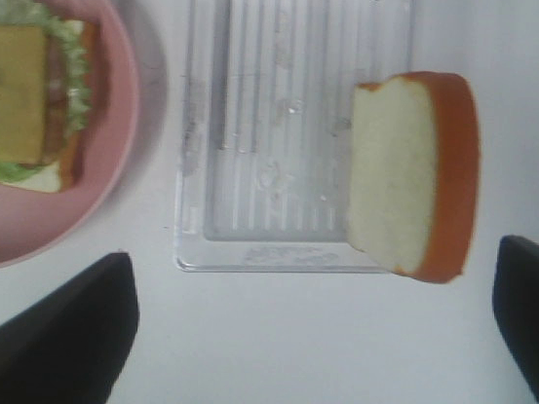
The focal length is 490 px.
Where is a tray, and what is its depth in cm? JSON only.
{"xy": [288, 112], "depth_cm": 32.8}
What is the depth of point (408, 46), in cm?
33.3
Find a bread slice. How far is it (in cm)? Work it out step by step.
Position in the image: (409, 175)
Endpoints: (408, 277), (419, 72)
Span in pixels = √((419 - 408)² + (277 - 72)²) = 205 px
True span ≈ 9.6 cm
Distance from the camera = focal length × true span / span in pixels = 490 × 9.6 / 205 = 22.9 cm
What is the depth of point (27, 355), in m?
0.077
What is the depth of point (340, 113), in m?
0.330
